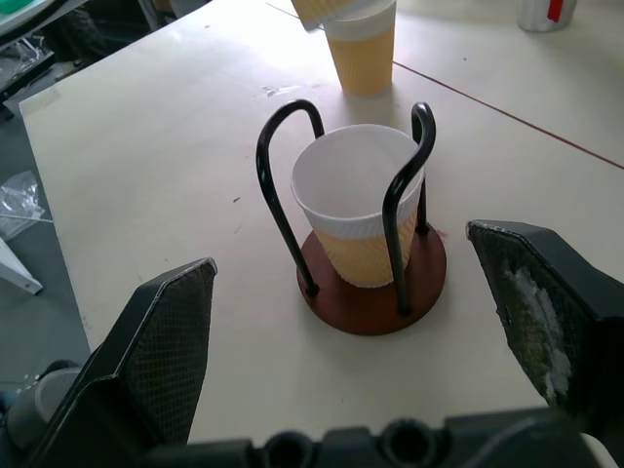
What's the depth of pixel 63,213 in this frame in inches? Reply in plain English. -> Its depth is about 15.3 inches.
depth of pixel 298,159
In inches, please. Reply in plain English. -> That's 8.5 inches.
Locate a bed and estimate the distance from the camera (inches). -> There isn't a bed in this view.
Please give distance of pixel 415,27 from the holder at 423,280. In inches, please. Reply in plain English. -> roughly 14.4 inches
